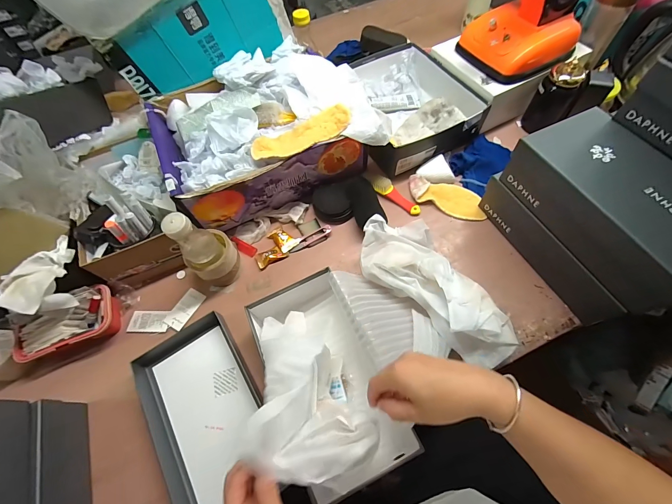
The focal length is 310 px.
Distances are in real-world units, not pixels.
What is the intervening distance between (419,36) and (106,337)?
1.137 metres

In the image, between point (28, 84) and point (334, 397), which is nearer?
point (334, 397)

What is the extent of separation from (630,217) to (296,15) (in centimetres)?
76.5

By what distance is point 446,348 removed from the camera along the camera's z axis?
0.492m

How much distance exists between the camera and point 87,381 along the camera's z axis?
0.572 m

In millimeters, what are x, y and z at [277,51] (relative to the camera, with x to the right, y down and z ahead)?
(-135, -459, 705)

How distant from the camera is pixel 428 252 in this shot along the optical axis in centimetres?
57.8

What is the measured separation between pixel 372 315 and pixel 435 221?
28.7cm

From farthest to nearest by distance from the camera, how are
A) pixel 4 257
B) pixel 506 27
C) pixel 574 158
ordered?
pixel 506 27, pixel 4 257, pixel 574 158

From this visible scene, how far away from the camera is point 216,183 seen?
57.4cm

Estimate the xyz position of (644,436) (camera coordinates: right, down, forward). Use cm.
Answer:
(69.9, 41.9, 69.8)

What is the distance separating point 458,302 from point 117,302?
0.636 m

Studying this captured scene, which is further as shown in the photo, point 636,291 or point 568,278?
point 568,278

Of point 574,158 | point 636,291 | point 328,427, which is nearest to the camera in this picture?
point 328,427

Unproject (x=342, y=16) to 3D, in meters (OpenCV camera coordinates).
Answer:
(0.021, -0.807, 1.056)

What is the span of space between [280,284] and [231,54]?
522 millimetres

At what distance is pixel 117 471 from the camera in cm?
48.7

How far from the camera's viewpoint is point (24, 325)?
556mm

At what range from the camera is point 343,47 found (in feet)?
2.881

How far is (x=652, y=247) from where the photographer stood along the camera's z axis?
0.391m

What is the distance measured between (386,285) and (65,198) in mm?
635

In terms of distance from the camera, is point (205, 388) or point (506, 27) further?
point (506, 27)

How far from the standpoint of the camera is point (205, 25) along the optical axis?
625 millimetres
